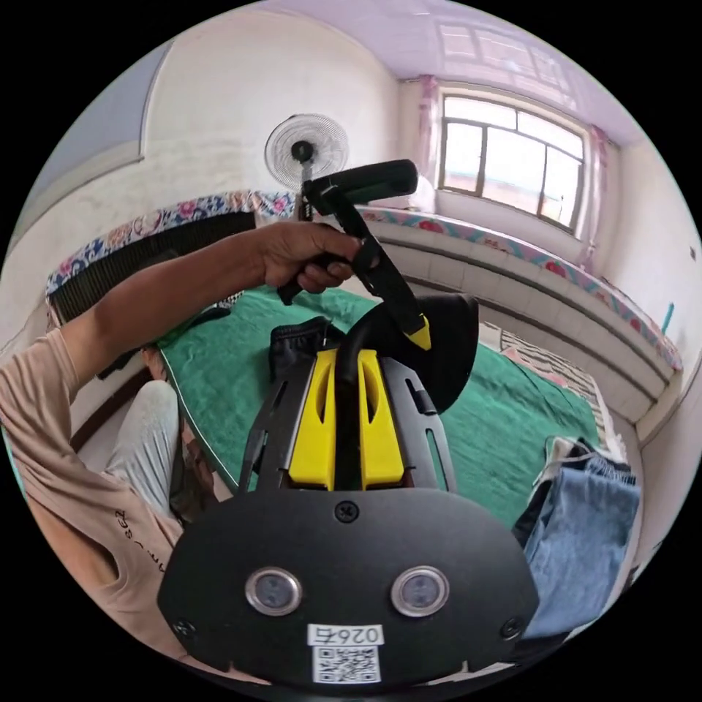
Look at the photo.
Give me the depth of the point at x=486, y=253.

Somewhere near 111.2 centimeters.

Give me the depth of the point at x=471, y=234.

Somewhere near 110.3 centimeters.

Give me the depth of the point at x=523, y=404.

Somewhere near 52.5 centimeters.

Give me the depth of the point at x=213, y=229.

Somewhere near 105.9 centimeters.

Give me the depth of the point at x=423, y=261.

Somewhere near 138.9 centimeters.

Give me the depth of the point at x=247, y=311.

Somewhere near 89.3 centimeters.

